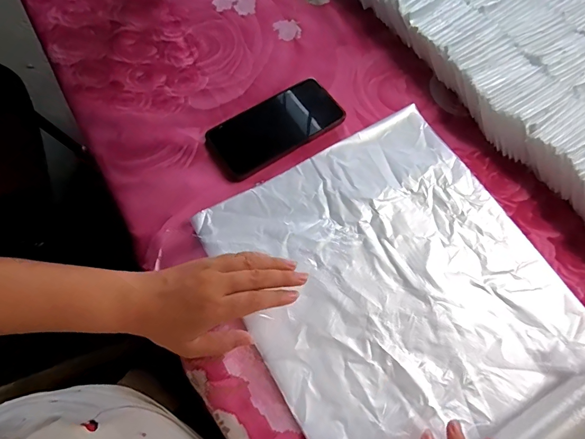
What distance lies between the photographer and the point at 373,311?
1.179 feet

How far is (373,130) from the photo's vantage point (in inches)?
16.87

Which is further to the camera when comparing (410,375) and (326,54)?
(326,54)

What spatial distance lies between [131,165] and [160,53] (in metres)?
0.166

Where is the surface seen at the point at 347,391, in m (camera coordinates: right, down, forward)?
(0.052, 0.160, 0.334)

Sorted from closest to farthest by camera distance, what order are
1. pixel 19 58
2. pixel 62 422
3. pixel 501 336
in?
1. pixel 62 422
2. pixel 501 336
3. pixel 19 58

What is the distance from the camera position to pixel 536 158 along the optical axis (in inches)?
16.17

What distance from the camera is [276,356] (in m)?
0.341

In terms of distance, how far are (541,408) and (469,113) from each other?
33.5 centimetres

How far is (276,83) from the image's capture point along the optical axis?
1.531 ft

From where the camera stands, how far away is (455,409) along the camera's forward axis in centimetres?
32.9

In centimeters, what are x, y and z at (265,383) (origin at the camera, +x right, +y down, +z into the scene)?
(-2.5, 15.5, 33.8)

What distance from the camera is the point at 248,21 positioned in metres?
0.504

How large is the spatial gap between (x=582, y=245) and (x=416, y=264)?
192mm

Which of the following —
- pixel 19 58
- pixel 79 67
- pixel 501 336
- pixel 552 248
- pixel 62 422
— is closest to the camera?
pixel 62 422

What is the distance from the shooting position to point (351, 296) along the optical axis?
1.193ft

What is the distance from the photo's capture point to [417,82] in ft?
1.562

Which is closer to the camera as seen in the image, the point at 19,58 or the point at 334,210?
the point at 334,210

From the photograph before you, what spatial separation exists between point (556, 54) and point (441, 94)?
0.450 feet

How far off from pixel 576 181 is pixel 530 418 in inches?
9.83

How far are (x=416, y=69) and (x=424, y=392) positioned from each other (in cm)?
39.6

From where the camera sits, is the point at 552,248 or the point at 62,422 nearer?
the point at 62,422

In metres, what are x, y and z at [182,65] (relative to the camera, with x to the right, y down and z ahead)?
(-0.145, -0.203, 0.471)
